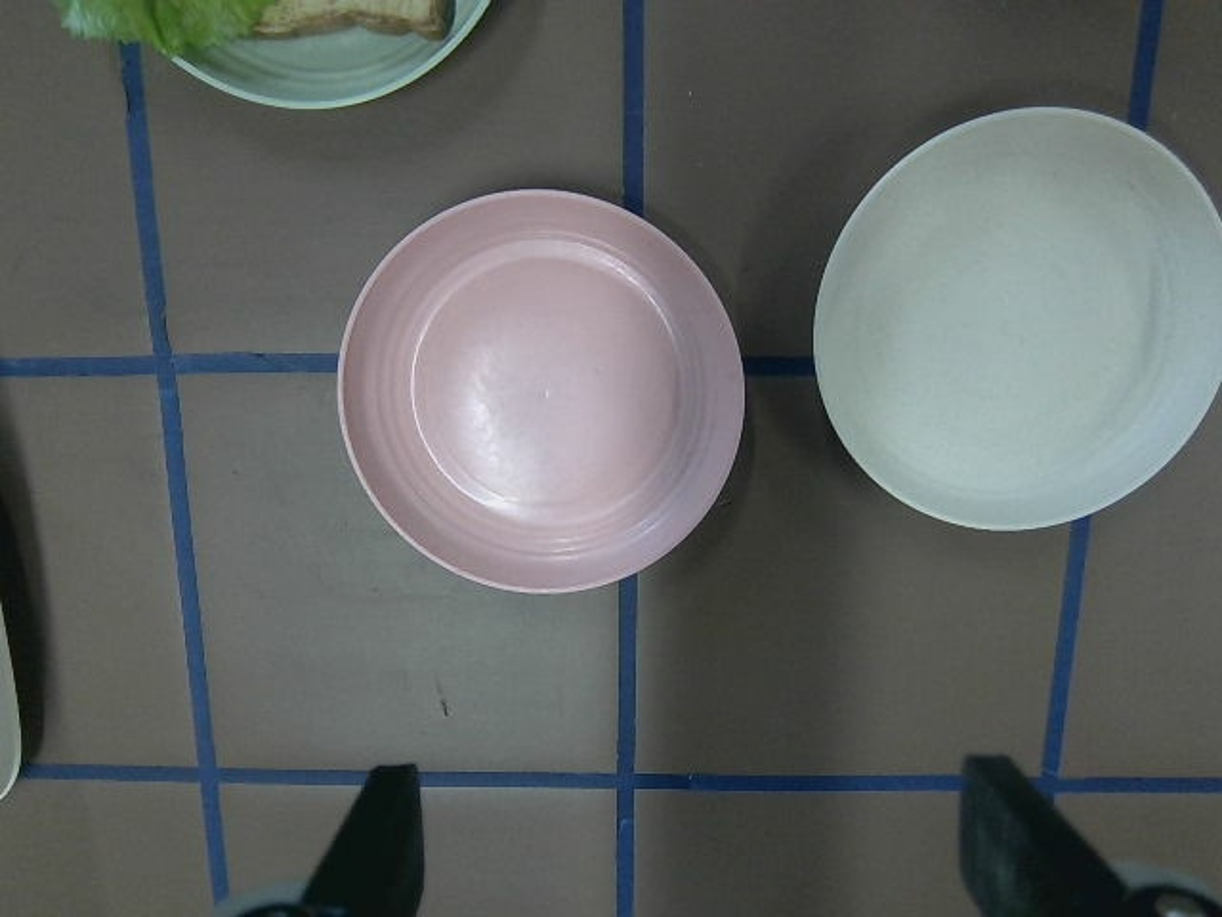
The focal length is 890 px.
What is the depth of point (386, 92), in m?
0.406
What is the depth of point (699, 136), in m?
0.433
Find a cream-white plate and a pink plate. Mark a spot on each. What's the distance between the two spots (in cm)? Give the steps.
Cream-white plate: at (1020, 316), depth ~ 44.1 cm
Pink plate: at (539, 388), depth ~ 45.8 cm
Offset in the image plane ~ 24.4 cm
Depth offset = 45.8 - 44.1 = 1.7 cm
Straight-line distance = sqrt(offset in the image plane**2 + depth offset**2) = sqrt(24.4**2 + 1.7**2) = 24.5 cm
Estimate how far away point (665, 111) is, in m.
0.430
